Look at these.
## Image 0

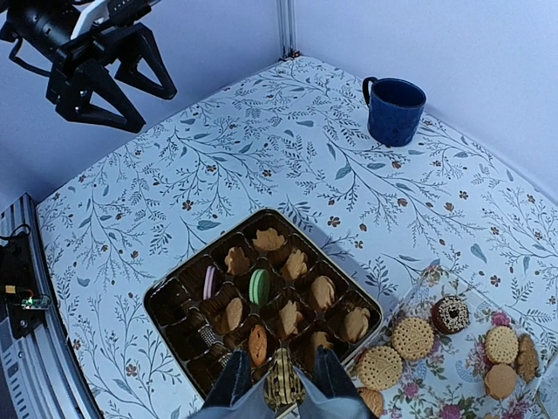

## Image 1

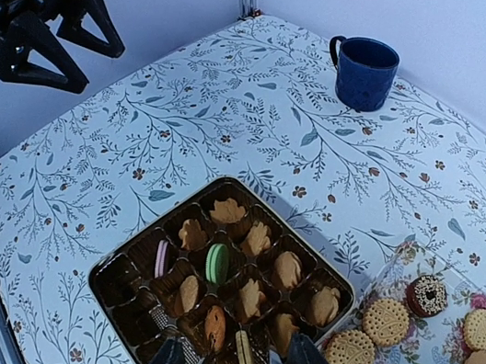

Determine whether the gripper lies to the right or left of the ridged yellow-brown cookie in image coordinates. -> left
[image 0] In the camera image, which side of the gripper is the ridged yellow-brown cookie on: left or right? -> right
